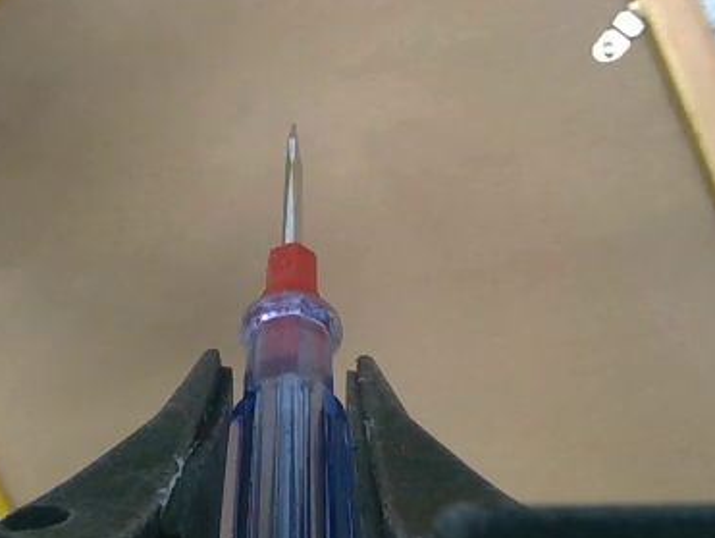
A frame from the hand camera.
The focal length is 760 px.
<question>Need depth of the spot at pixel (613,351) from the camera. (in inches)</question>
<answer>10.7 in</answer>
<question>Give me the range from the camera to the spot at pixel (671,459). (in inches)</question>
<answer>10.7 in</answer>
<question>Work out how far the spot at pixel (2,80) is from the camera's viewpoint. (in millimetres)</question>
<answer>287 mm</answer>
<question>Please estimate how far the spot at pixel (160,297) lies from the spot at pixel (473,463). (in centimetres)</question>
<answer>13.7 cm</answer>
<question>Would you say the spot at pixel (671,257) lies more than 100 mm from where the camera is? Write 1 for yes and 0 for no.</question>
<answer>1</answer>
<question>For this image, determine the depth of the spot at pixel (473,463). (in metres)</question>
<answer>0.290 m</answer>
